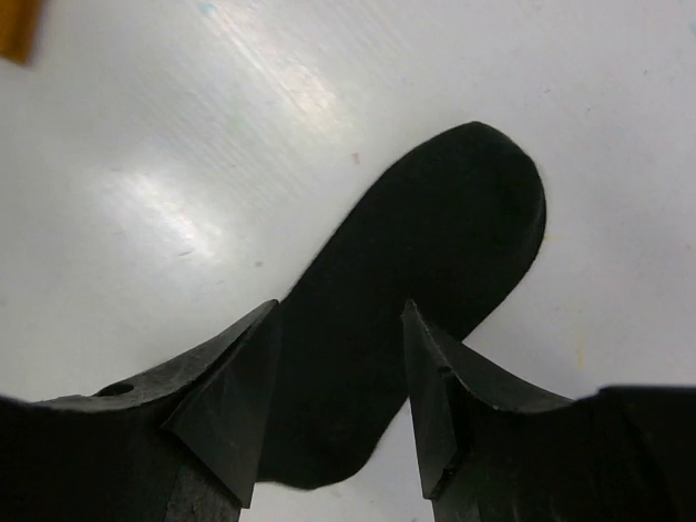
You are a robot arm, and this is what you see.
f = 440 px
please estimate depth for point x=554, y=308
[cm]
23.3 cm
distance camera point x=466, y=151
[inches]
8.6 in
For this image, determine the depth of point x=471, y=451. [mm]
62 mm
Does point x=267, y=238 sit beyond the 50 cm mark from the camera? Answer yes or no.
no
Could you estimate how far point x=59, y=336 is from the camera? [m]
0.242 m
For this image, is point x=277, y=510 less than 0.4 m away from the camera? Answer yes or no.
yes
